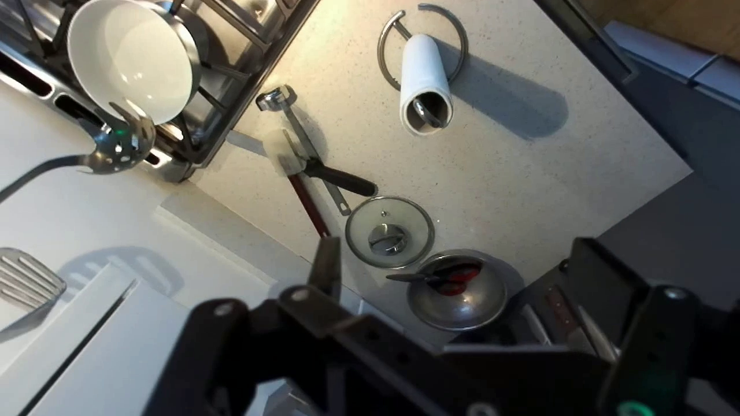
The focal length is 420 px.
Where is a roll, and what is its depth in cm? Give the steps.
Position in the image: (428, 111)
Endpoints: (401, 88), (446, 80)
Apparent size = sqrt((446 - 401)**2 + (88 - 80)**2) = 46 px
True size ~ 4.7 cm
Depth = focal length * true size / apparent size = 420 * 4.7 / 46 = 42.9 cm
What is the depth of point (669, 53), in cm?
104.3
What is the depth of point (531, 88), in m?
0.68
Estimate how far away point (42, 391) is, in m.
0.22
